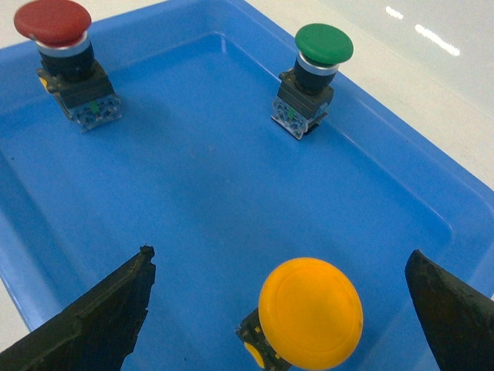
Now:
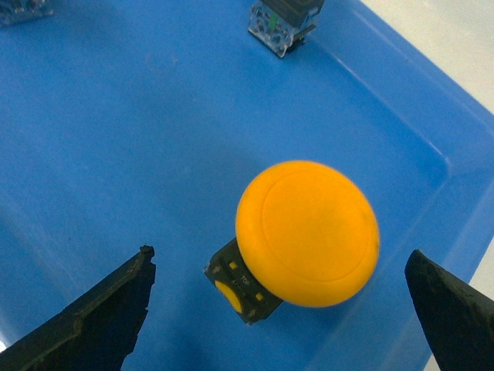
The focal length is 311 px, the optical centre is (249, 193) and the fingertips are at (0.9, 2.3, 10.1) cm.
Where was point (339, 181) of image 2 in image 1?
[334, 274]
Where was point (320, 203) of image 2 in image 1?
[318, 292]
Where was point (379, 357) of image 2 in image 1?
out of view
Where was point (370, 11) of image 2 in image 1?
[374, 100]
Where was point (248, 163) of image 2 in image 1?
[271, 234]
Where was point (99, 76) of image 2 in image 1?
[153, 165]
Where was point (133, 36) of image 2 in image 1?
[179, 130]
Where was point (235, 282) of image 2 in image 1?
[259, 343]
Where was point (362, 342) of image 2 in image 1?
out of view
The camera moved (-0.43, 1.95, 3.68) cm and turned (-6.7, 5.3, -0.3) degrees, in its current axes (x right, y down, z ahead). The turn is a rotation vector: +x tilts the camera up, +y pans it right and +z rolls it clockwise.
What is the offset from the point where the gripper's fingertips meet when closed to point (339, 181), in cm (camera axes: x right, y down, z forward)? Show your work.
Same point in image 1: (334, 274)
Lens distortion: small
Corrected for the turn = (334, 274) rotated by (6.7, -5.3, 0.3) degrees = (302, 235)
Disparity in y = 235 - 181 = 54 px
Pixels from centre = 235 - 193 = 42 px
Depth = (focal length * move down - pixels from centre * move ahead) / disparity = (311 * 1.95 - 42 * 3.68) / 54 = (606.45 - 154.56) / 54 = 451.89 / 54 = 8.4 cm
Right of the camera = (x - centre x) * depth / focal length = (339 - 249) * 8.4 / 311 = 2.4 cm
Down from the camera = (y - centre y) * depth / focal length = (181 - 193) * 8.4 / 311 = -0.3 cm
From the fingertips = (right, down, depth) - fingertips = (2.4, -0.3, 8.4) - (0.9, 2.3, 10.1) = (1.5, -2.6, -1.7) cm
Between the fingers? no
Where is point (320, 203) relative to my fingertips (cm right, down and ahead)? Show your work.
Same point in image 1: (318, 292)
Lens distortion: small
Corrected for the turn = (318, 292) rotated by (6.7, -5.3, 0.3) degrees = (286, 252)
Disparity in y = 252 - 203 = 49 px
Pixels from centre = 252 - 193 = 59 px
Depth = (focal length * move down - pixels from centre * move ahead) / disparity = (311 * 1.95 - 59 * 3.68) / 49 = (606.45 - 217.12) / 49 = 389.33 / 49 = 7.9 cm
Right of the camera = (x - centre x) * depth / focal length = (320 - 249) * 7.9 / 311 = 1.8 cm
Down from the camera = (y - centre y) * depth / focal length = (203 - 193) * 7.9 / 311 = 0.3 cm
From the fingertips = (right, down, depth) - fingertips = (1.8, 0.3, 7.9) - (0.9, 2.3, 10.1) = (0.9, -2.0, -2.2) cm
Between the fingers? no
